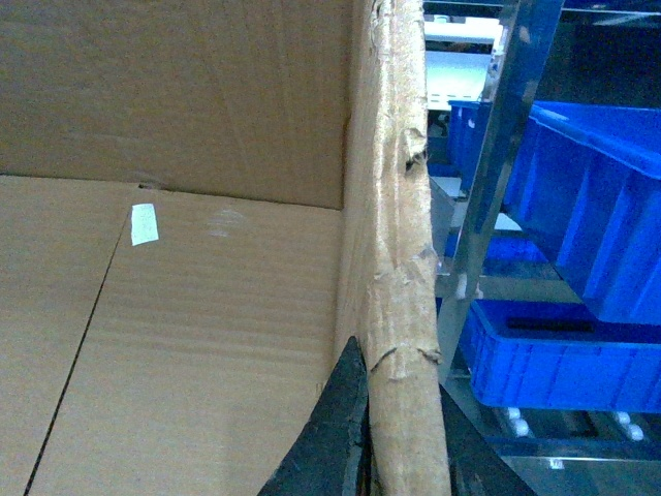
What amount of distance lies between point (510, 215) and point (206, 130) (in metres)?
0.551

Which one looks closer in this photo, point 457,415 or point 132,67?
point 457,415

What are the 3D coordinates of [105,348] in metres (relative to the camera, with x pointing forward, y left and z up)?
(0.248, 0.139, -0.056)

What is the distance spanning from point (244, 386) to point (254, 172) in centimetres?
13.5

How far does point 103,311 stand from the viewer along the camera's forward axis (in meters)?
0.258

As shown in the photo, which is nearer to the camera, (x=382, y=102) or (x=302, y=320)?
(x=382, y=102)

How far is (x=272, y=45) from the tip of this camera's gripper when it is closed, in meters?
0.148

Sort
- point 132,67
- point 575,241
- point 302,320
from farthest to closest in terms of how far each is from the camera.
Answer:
point 575,241 > point 302,320 > point 132,67

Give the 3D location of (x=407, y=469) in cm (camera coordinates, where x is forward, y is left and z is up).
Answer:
(6.4, -1.1, -3.3)

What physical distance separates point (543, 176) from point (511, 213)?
131 mm

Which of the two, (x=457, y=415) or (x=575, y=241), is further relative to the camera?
(x=575, y=241)

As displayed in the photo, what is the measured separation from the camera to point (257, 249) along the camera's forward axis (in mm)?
280

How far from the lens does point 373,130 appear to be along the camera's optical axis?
9.4cm

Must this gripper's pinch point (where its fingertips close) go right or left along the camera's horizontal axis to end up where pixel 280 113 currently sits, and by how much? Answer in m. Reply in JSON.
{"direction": "left", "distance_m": 0.039}

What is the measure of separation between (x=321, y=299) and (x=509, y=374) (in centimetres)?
62.4

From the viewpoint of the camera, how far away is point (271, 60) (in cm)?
19.1

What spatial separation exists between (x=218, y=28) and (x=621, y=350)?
2.708 feet

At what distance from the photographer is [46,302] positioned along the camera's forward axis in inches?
10.22

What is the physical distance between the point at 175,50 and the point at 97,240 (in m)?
0.150

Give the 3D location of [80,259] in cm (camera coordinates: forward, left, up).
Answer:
(27.3, 17.0, -0.3)

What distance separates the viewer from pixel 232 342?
0.829 ft

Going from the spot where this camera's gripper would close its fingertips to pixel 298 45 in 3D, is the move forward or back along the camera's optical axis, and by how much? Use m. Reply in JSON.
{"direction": "forward", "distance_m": 0.082}

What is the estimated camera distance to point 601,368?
0.750 meters

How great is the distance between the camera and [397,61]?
9.6 centimetres

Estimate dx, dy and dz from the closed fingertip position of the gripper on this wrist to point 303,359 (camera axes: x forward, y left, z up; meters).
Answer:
(0.149, 0.029, -0.040)

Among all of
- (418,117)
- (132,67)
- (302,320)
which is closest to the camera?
(418,117)

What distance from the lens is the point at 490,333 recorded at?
738mm
